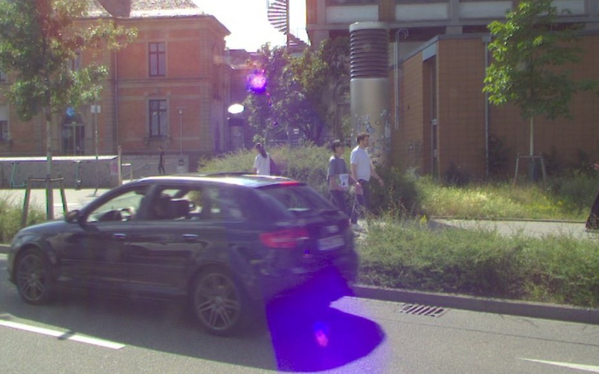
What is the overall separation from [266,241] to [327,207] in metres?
1.26

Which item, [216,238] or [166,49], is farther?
[166,49]

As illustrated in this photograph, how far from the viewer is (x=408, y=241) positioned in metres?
8.50

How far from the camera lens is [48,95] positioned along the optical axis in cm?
1181

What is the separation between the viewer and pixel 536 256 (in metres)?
7.49

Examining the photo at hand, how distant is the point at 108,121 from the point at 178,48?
7.16 meters

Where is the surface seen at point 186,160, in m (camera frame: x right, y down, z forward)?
(-6.99, -1.57, 39.20)

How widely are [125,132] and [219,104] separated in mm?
7479

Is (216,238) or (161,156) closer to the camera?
(216,238)

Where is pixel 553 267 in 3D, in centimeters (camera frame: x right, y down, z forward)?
(269, 81, 693)

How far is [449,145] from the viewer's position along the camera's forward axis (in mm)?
21437

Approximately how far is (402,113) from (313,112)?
3925 mm

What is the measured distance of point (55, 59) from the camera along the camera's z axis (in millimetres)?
11450

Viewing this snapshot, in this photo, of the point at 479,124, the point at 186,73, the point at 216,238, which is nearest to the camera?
the point at 216,238

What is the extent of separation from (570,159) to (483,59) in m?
4.17

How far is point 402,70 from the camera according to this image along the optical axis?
27903 mm

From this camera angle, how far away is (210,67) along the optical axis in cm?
4638

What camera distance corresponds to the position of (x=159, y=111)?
4663 cm

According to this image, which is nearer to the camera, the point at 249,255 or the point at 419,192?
the point at 249,255

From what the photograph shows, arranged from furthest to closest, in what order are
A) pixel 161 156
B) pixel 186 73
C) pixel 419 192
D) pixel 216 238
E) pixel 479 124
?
pixel 186 73 > pixel 161 156 > pixel 479 124 > pixel 419 192 > pixel 216 238

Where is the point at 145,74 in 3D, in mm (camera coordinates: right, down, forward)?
(-11251, -7930, 46358)

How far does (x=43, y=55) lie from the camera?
11.7m

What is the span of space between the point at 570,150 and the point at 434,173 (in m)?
4.86
